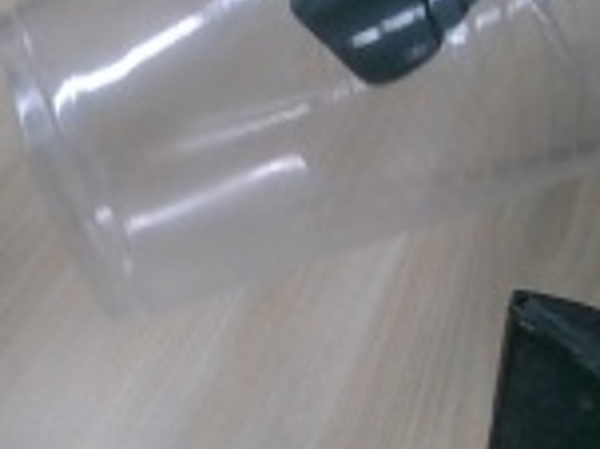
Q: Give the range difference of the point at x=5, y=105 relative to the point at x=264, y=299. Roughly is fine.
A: Roughly 0.04 m.
